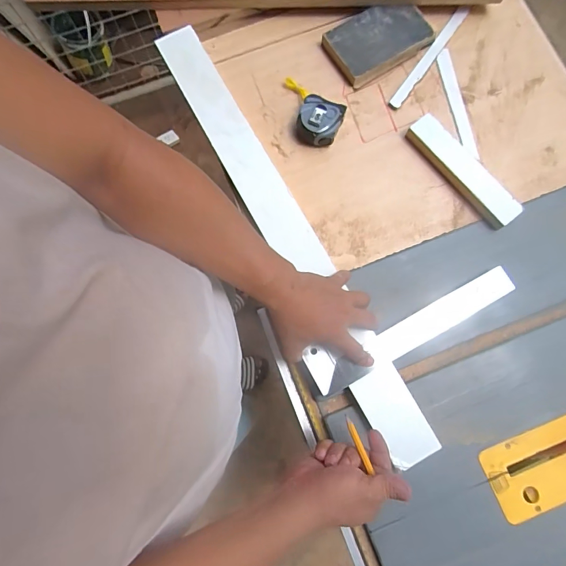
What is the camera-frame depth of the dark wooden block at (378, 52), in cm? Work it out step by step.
Edges: (334, 65), (421, 12)
Real span across the view ≈ 16.0 cm
Apparent span = √((421 − 334)² + (65 − 12)²) = 102 px
Focal length ≈ 380 px
Depth = focal length × real span ÷ apparent span = 380 × 16.0 ÷ 102 = 59.6 cm
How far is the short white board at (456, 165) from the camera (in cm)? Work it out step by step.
Edges: (414, 122), (511, 221)
Real span across the view ≈ 20.4 cm
Apparent span = √((511 − 414)² + (221 − 122)²) = 139 px
Depth = focal length × real span ÷ apparent span = 380 × 20.4 ÷ 139 = 55.8 cm
